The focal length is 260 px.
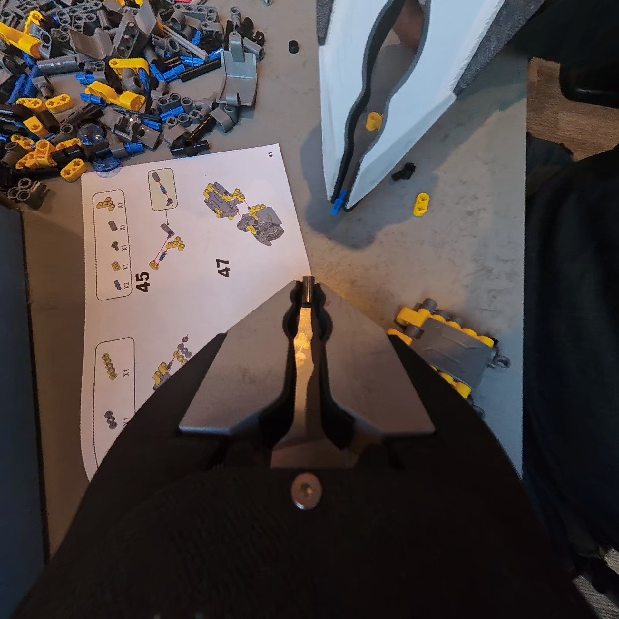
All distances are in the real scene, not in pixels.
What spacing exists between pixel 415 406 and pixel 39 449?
0.178 m

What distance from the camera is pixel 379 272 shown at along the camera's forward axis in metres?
0.161

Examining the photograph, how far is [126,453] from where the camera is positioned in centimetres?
6.0

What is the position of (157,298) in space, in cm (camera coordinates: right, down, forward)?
(-8.5, -0.6, 14.5)

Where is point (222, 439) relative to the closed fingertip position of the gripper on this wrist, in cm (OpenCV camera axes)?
(-2.1, 4.6, -8.9)

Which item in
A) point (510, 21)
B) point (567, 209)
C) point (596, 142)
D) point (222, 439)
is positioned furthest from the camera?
point (596, 142)

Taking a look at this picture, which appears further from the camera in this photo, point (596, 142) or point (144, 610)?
point (596, 142)

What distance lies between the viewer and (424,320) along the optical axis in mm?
143

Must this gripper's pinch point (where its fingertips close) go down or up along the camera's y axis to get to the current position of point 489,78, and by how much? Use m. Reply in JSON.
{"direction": "up", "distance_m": 0.164}

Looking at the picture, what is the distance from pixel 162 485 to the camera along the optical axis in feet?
0.177

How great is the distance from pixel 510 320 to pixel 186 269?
19.6cm

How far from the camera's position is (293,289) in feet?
0.402

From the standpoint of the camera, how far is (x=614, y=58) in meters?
0.212

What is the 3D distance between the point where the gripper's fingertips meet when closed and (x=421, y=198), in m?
0.099

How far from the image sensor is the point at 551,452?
197mm

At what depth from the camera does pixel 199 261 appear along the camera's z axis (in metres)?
0.153

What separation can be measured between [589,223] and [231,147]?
0.845 feet

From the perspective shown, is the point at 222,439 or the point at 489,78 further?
the point at 489,78

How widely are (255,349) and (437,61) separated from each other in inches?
5.22

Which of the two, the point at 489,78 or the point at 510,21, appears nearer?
the point at 510,21

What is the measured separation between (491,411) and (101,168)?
275 mm

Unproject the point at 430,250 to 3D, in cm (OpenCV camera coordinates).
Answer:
(7.7, -3.7, 16.6)

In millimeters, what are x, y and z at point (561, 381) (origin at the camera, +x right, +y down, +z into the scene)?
(177, 51, 183)

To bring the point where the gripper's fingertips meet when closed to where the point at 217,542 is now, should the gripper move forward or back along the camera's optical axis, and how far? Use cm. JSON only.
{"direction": "back", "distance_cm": 10.9}

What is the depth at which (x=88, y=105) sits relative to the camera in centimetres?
17.1

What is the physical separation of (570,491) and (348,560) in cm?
26.4

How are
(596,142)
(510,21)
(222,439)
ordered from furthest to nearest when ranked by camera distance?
(596,142) > (510,21) > (222,439)
